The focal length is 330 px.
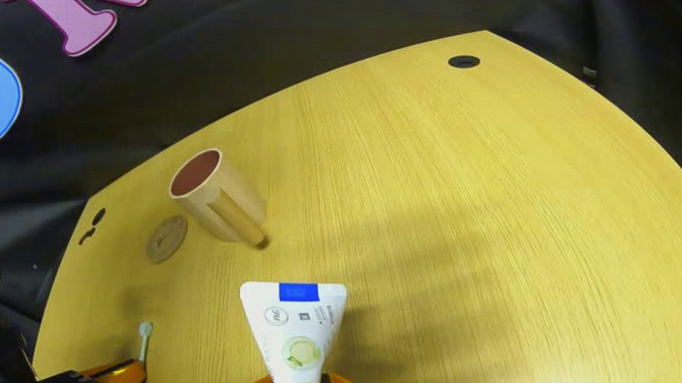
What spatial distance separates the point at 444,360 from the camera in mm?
192

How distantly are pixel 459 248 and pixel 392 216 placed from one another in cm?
7.5

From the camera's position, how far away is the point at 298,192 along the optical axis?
1.236 feet

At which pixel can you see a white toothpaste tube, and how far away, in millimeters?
(297, 331), 122 millimeters

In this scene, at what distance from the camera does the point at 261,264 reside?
0.319 metres

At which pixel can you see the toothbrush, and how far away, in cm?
(145, 330), 31.2 cm

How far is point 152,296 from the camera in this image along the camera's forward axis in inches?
13.84

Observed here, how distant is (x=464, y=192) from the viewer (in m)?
0.288

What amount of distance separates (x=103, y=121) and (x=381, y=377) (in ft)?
2.271

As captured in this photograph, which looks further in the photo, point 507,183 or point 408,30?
point 408,30

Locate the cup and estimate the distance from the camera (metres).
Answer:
[217, 199], 0.303 metres

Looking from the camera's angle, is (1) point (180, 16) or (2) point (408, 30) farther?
(2) point (408, 30)

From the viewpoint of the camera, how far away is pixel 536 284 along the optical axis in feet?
0.671

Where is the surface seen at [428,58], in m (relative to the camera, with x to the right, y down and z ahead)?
(0.153, -0.259, 0.487)

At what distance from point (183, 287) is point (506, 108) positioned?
46.8cm

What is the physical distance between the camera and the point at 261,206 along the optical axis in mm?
365

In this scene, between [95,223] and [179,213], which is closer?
[179,213]

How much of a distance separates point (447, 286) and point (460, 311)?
0.087ft

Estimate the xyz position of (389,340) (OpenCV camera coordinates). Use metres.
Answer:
(0.041, 0.128, 0.218)

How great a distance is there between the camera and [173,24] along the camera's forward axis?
0.402 meters
